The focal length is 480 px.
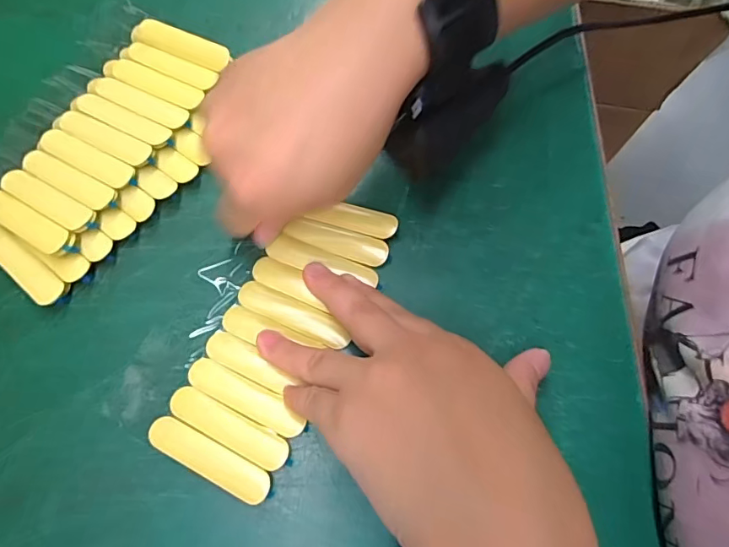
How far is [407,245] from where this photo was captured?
0.263m

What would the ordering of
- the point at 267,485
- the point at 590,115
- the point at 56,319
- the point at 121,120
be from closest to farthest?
the point at 267,485
the point at 56,319
the point at 121,120
the point at 590,115

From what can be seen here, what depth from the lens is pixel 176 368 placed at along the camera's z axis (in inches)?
9.26

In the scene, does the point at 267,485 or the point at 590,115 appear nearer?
the point at 267,485

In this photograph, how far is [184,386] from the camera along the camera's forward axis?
0.232 meters

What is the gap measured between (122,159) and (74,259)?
60 millimetres

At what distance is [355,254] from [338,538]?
0.135m

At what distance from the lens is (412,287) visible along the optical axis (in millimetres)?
255

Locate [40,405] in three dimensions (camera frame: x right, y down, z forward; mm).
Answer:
(-152, 62, 227)

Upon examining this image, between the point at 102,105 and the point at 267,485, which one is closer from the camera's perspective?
the point at 267,485

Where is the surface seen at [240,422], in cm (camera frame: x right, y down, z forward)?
(-5.7, 6.9, 22.4)

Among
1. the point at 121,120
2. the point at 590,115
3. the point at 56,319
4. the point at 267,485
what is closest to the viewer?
the point at 267,485

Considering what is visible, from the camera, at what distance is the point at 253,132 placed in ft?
0.620

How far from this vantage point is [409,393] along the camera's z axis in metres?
0.165

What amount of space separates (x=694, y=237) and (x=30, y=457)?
324 mm

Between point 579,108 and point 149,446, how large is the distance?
30.7 centimetres

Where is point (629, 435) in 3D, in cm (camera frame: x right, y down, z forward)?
(12.6, 7.7, 23.1)

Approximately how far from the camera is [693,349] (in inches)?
8.44

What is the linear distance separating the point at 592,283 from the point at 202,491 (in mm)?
219

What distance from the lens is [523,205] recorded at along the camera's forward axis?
27.6cm

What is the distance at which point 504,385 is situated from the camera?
17.8 cm

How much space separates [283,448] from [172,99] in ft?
0.674
